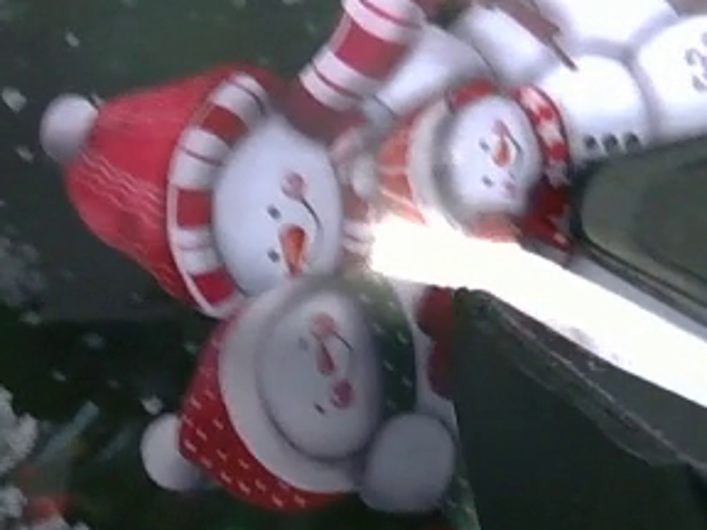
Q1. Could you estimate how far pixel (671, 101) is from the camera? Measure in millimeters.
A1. It's 161 mm away.

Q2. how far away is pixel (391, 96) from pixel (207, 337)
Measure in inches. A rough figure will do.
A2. approx 2 in

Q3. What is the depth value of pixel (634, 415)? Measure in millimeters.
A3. The camera is 99 mm from pixel (634, 415).

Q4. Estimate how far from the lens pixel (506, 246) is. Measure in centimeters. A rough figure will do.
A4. Maybe 16 cm.

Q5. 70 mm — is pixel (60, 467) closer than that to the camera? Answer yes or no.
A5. No

